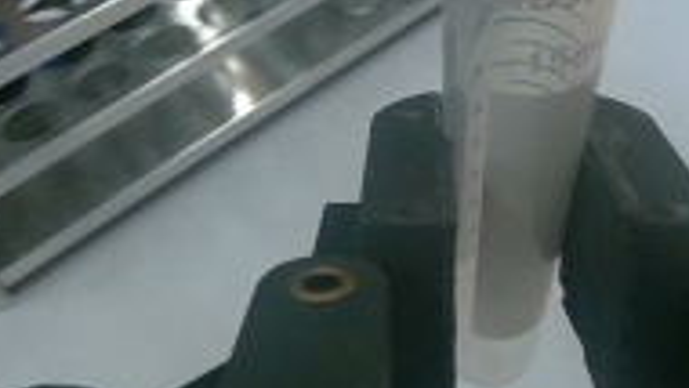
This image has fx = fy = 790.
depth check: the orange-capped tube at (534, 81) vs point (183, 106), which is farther point (183, 106)
